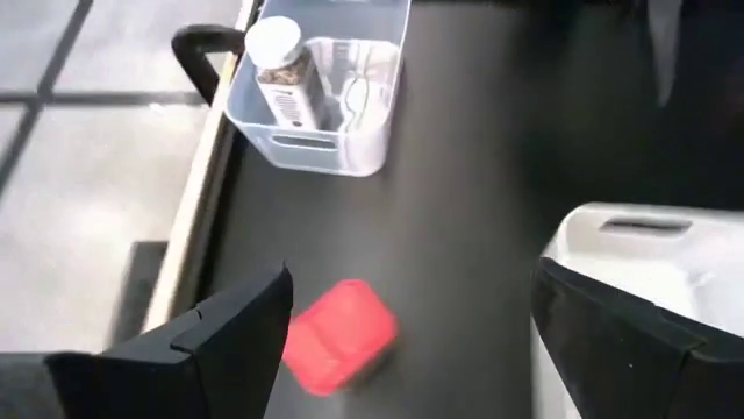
the red block width, estimated - 7.9 centimeters
the red block depth estimate - 26.1 centimeters
